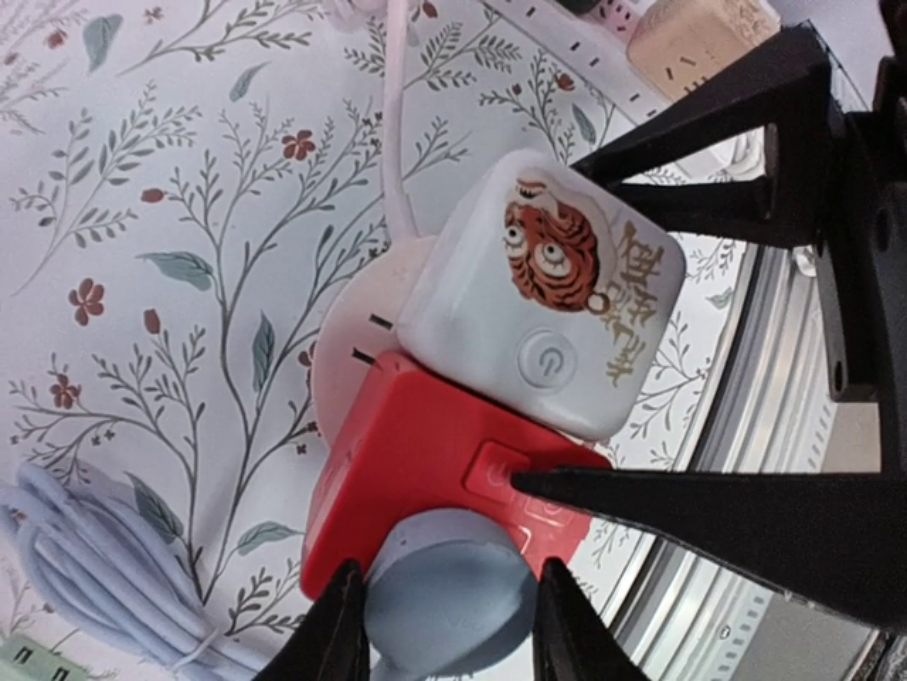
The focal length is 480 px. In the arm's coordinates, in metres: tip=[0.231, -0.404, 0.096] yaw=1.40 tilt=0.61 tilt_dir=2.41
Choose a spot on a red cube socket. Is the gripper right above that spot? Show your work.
Red cube socket: pixel (423, 446)
Going straight down, the gripper lands at: (450, 584)
Error right in the image ≈ -0.004 m
Error up in the image ≈ 0.030 m
Image right, in the arm's axes = (cos(yaw), sin(yaw)) = (cos(1.40), sin(1.40)) = (0.170, 0.985)
Image up, in the arm's axes = (-sin(yaw), cos(yaw)) = (-0.985, 0.170)
Move = error right * image right + error up * image up = -0.004 * (0.170, 0.985) + 0.030 * (-0.985, 0.170) = (-0.030, 0.001) m
Goal = tip + move = (0.231, -0.404) + (-0.030, 0.001) = (0.201, -0.403) m
Distance to move = sqrt((-0.030)^2 + 0.001^2) = 0.030 m
Lined up (within 0.02 m)? 0.030 >= 0.02, so no
